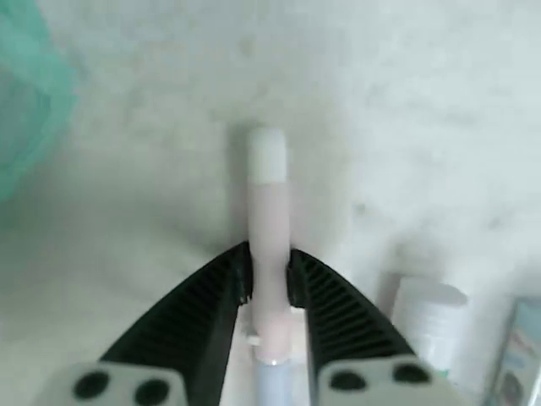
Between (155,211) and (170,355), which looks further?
(155,211)

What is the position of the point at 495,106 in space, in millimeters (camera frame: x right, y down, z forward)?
(78, -34, 137)

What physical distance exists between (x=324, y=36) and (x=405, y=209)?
69 millimetres

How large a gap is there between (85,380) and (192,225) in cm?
7.3

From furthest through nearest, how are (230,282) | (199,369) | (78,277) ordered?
(78,277), (230,282), (199,369)

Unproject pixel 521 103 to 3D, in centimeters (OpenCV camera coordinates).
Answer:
(8.7, -3.6, 13.7)

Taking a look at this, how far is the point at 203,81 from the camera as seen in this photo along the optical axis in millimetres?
131

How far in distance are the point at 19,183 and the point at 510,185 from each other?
18.0cm

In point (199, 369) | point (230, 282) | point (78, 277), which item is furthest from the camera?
point (78, 277)

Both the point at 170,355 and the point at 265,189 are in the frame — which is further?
the point at 265,189

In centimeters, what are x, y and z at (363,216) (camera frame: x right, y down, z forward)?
(3.3, 0.5, 14.4)

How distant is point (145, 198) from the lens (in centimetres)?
13.9

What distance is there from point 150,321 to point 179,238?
0.050m

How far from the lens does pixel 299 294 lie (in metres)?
0.121

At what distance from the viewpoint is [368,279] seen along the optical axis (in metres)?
0.151

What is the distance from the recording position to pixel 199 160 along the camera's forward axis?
0.137 meters

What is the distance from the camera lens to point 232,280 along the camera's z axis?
0.388ft

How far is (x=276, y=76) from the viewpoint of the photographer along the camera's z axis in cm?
13.1

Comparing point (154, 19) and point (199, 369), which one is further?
point (154, 19)

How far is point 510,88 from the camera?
0.446 ft

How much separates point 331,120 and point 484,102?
0.055 m

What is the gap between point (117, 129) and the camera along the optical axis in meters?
0.134

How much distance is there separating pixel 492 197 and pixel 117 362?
13.7 cm
